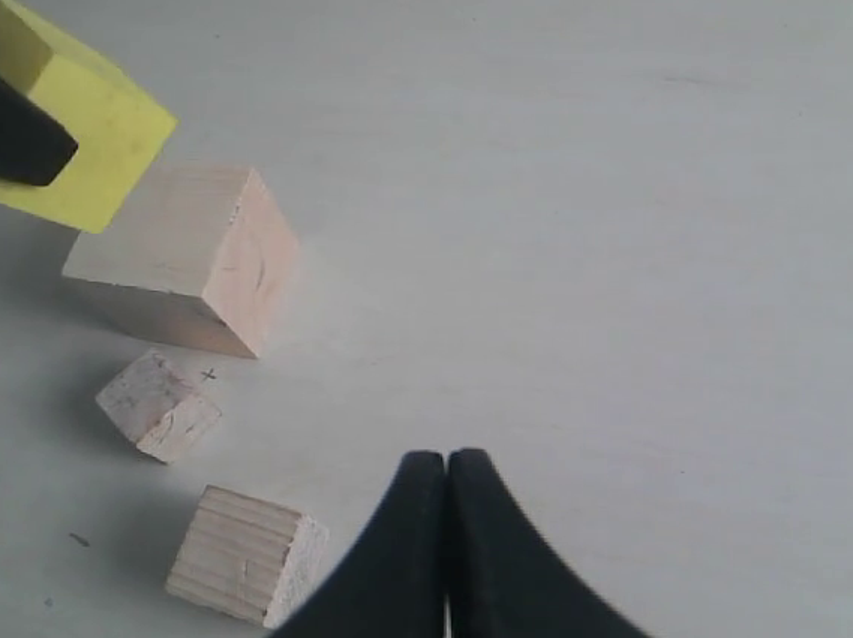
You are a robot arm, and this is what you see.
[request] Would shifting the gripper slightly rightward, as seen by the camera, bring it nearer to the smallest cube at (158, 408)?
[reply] no
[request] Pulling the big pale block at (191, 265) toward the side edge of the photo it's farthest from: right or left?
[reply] right
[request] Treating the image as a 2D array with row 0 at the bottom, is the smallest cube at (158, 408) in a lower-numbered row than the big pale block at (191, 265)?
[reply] yes
